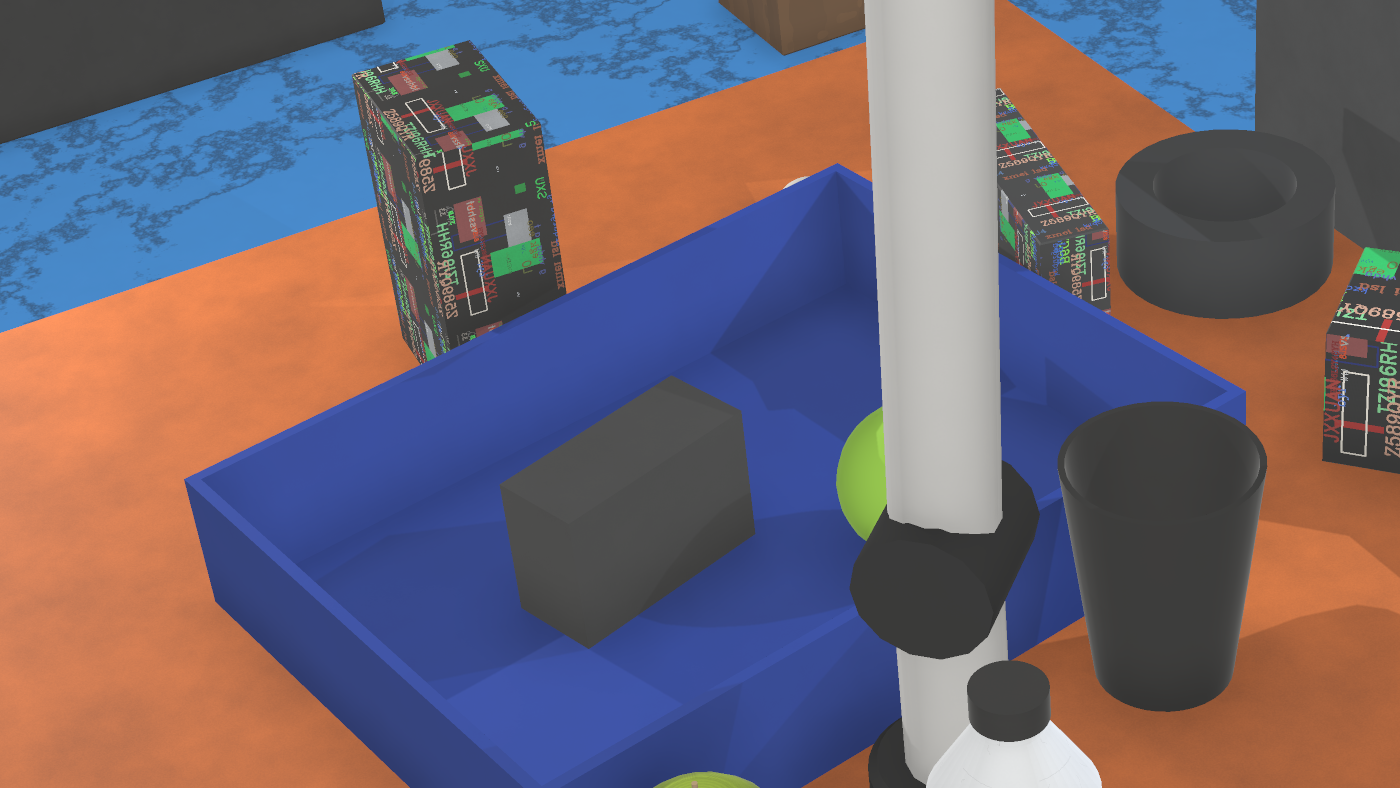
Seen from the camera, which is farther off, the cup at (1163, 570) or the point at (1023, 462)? The point at (1023, 462)
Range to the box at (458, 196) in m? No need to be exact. 1.4 metres
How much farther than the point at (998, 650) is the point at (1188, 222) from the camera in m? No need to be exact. 0.3 metres
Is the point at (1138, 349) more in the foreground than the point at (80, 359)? Yes
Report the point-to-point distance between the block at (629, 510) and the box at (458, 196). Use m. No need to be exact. 0.2 metres
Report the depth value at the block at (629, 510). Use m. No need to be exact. 1.3 metres
